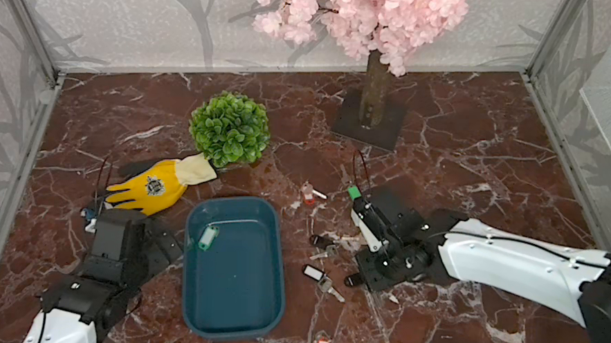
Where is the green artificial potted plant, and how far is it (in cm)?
(230, 128), 95.3 cm
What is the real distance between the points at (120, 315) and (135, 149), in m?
0.51
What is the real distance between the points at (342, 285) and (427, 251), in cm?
30.0
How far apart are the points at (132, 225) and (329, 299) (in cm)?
40.2
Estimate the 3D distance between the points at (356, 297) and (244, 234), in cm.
22.9
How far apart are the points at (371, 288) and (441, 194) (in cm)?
31.1
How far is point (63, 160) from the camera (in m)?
1.07
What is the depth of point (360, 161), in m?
1.07
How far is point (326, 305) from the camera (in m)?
0.88
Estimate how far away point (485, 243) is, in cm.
58.3
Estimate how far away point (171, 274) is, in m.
0.92
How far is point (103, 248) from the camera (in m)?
0.64
